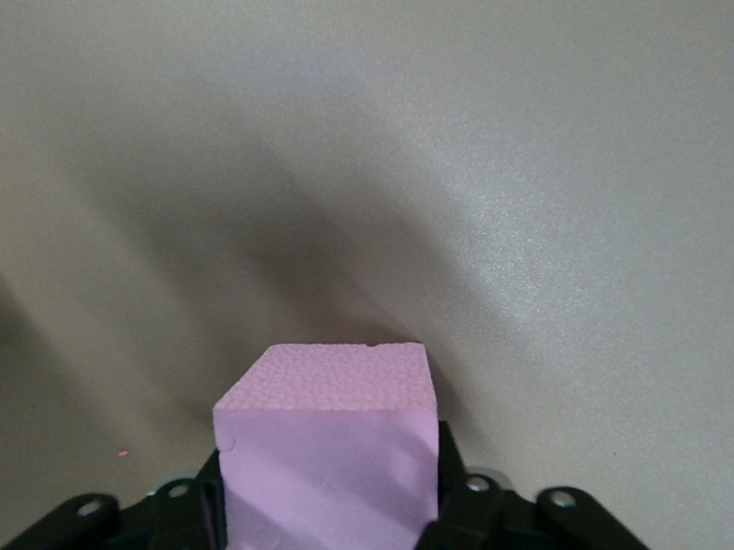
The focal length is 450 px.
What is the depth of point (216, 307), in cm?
16.9
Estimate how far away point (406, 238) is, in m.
0.161
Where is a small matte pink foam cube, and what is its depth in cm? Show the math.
Location: (327, 429)
Opposite edges: (220, 449), (438, 445)
Apparent size = √((438 − 220)² + (449 − 445)²) = 218 px
True size ≈ 5.6 cm
Distance = focal length × true size / apparent size = 450 × 5.6 / 218 = 11.6 cm
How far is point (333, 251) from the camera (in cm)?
16.3
